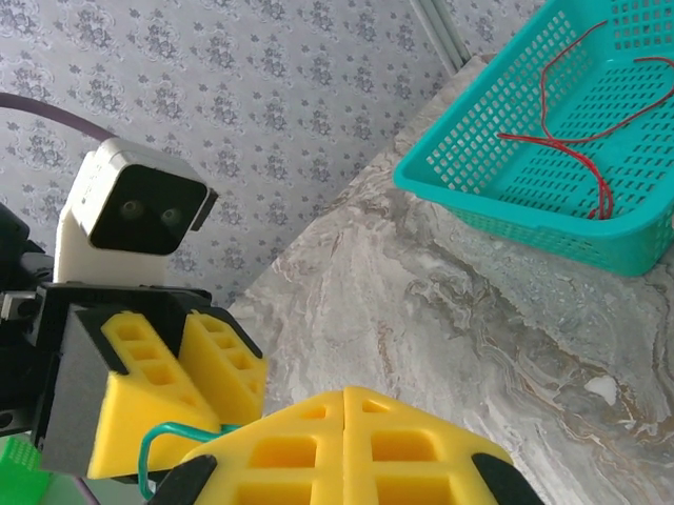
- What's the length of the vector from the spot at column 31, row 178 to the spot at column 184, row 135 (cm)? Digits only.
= 22.5
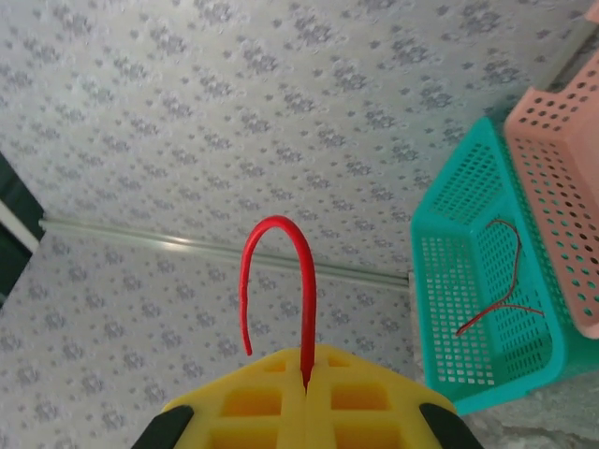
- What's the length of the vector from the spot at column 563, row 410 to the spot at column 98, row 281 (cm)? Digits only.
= 91.5
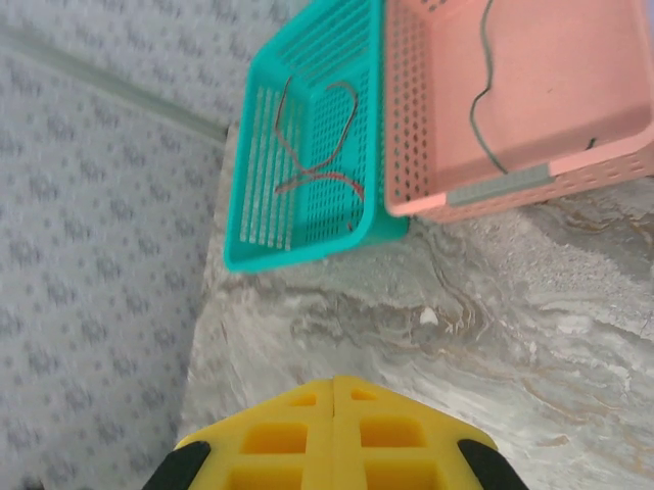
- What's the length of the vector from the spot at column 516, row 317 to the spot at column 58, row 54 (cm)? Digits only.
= 84.6
